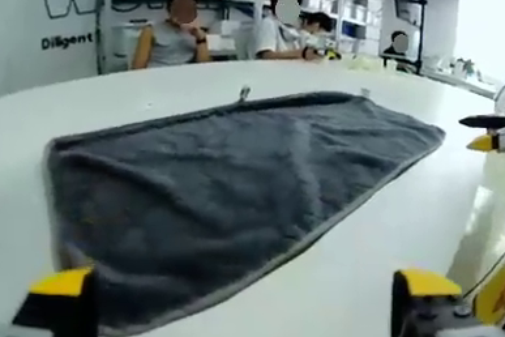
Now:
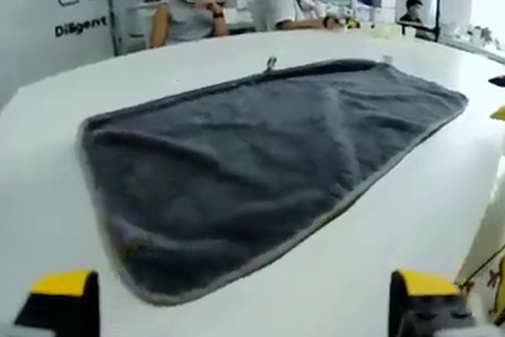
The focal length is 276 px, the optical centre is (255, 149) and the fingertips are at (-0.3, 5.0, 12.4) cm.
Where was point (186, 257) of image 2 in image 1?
[131, 291]
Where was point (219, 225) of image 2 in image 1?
[170, 260]
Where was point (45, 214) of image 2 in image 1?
[5, 232]
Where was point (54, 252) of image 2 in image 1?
[9, 271]
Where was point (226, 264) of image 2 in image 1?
[171, 302]
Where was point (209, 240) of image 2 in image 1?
[154, 277]
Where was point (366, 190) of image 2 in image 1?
[328, 229]
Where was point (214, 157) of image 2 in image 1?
[171, 189]
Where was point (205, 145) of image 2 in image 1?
[166, 176]
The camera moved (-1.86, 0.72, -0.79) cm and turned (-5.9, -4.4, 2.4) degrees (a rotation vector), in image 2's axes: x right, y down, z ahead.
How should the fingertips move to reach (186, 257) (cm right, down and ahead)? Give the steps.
Same point in image 1: (131, 291)
Lens distortion: too large to triangulate
Depth by eye ~ 17.9 cm
Right of the camera ~ -4.8 cm
Down from the camera ~ 7.6 cm
Offset = (right, down, depth) - fingertips = (-4.8, 7.6, 17.9) - (-0.3, 5.0, 12.4) = (-4.5, 2.6, 5.5) cm
If I closed now, would that point be between the fingertips? no
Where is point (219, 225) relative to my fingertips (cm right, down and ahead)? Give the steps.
Same point in image 1: (170, 260)
Lens distortion: too large to triangulate
Depth by eye ~ 20.7 cm
Right of the camera ~ -2.8 cm
Down from the camera ~ 5.9 cm
Offset = (right, down, depth) - fingertips = (-2.8, 5.9, 20.7) - (-0.3, 5.0, 12.4) = (-2.5, 0.9, 8.3) cm
If I closed now, would that point be between the fingertips? no
